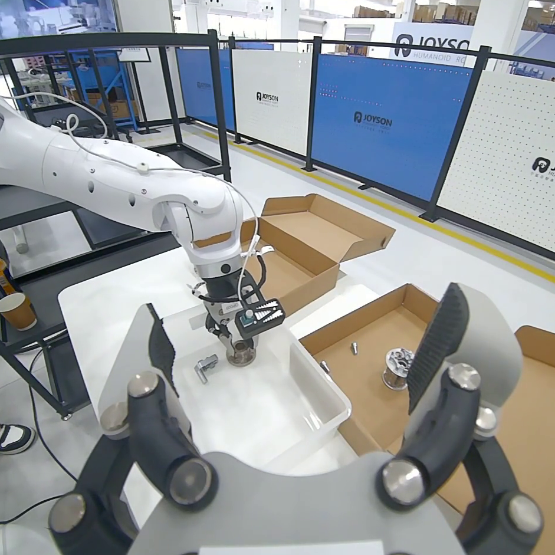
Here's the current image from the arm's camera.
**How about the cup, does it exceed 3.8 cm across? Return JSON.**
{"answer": true}

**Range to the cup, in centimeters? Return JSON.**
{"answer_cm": 72}

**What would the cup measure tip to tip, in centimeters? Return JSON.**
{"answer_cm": 11}

